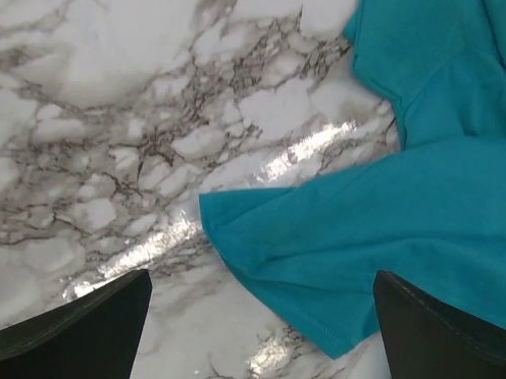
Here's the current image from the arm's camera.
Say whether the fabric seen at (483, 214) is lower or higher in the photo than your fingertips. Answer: higher
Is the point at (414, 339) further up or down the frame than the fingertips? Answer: down
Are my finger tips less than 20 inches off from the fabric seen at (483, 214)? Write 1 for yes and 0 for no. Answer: 1
